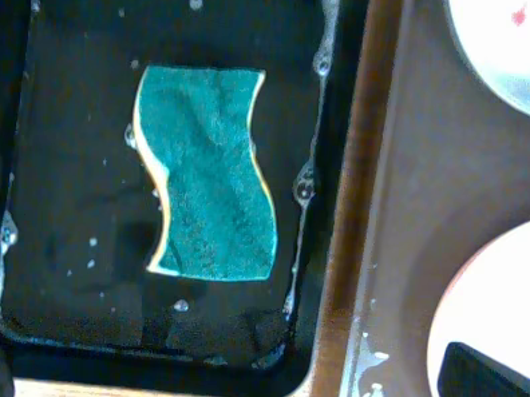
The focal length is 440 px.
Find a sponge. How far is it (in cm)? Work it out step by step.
Pixel: (205, 173)
Edge pixels: (196, 69), (213, 280)
Size in pixels = √((213 - 196)² + (280 - 69)²) = 212 px
Physical size ≈ 12.5 cm
Depth = focal length · physical size / size in pixels = 440 · 12.5 / 212 = 25.9 cm
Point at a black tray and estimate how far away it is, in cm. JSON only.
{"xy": [67, 289], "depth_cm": 25.8}
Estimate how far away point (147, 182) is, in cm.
25.8
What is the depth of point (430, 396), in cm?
28.4
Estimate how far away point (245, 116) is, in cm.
25.8
